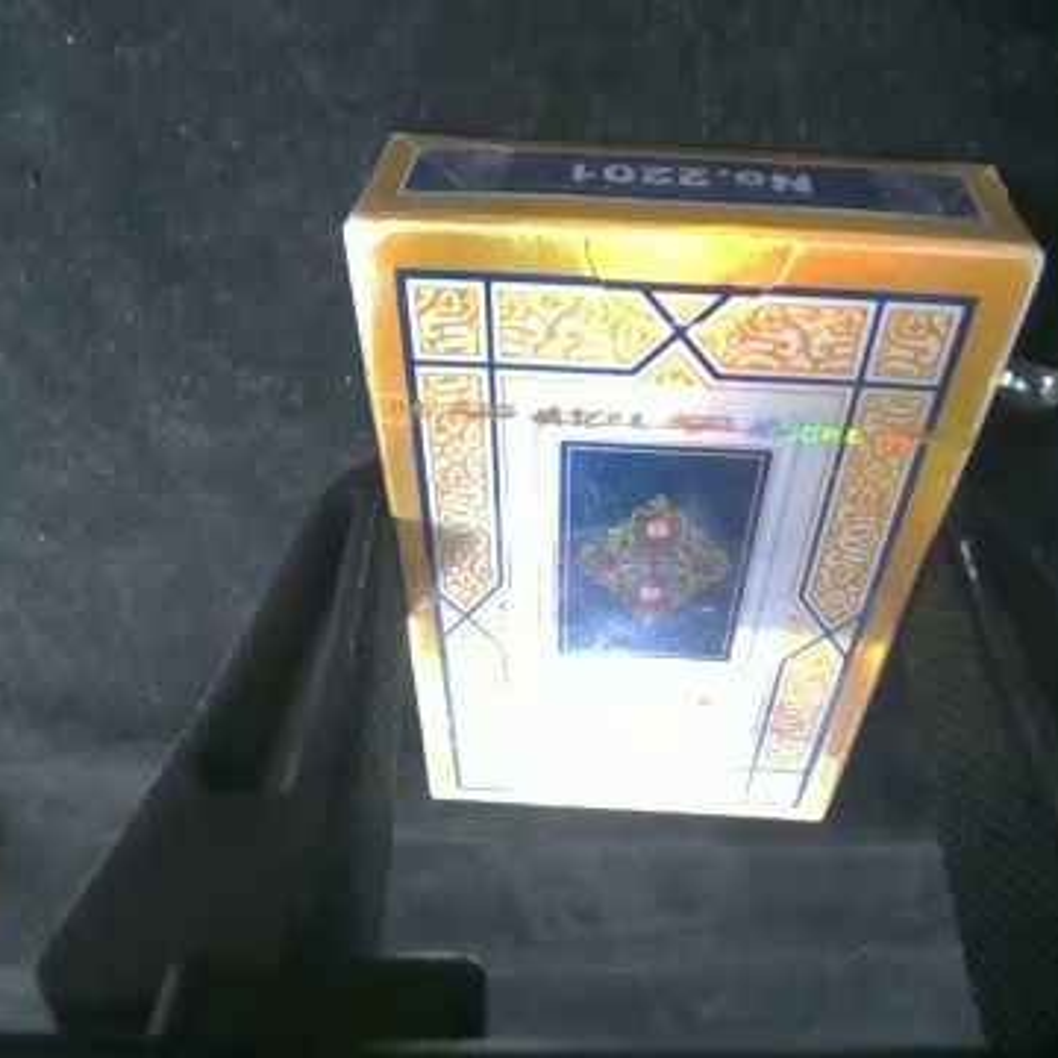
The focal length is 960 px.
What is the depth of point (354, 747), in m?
0.099
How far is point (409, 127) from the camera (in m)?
0.093
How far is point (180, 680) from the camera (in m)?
0.160
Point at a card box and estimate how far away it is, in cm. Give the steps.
Location: (689, 486)
Edge pixels: (382, 464), (951, 495)
Size in the image = √((951 − 382)² + (495 − 464)²) = 570 px
Actual size ≈ 6.6 cm
Depth = focal length × actual size / size in the image = 960 × 6.6 / 570 = 11.1 cm
